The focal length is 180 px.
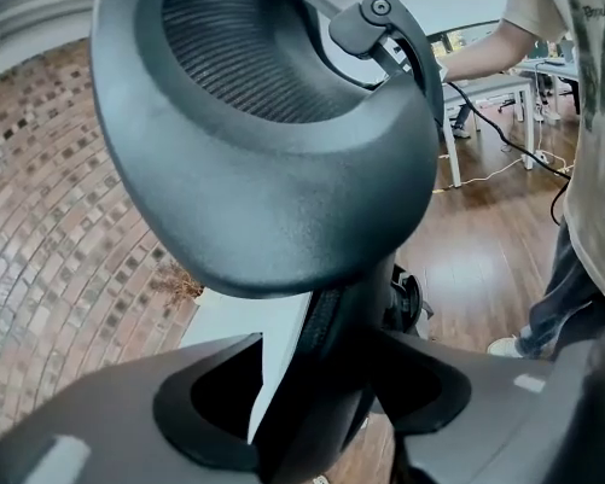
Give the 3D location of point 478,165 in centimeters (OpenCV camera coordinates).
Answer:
(158.0, -71.0, 115.6)

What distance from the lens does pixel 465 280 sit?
787 millimetres

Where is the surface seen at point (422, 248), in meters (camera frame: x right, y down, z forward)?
(0.822, 0.039, 1.103)

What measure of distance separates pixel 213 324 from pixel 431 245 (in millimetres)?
1335

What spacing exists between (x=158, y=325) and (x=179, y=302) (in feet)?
0.425

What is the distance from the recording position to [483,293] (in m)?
0.677

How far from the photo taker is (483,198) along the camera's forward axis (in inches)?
38.39

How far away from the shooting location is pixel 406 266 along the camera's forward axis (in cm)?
109.9

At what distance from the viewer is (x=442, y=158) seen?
1531 millimetres

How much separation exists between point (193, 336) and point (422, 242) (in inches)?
56.69

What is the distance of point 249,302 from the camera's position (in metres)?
0.618

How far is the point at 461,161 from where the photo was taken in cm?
132.1

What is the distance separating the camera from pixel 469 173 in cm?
118.4

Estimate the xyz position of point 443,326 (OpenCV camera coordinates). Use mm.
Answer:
(724, 439, 729)

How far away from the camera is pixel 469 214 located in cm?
99.5
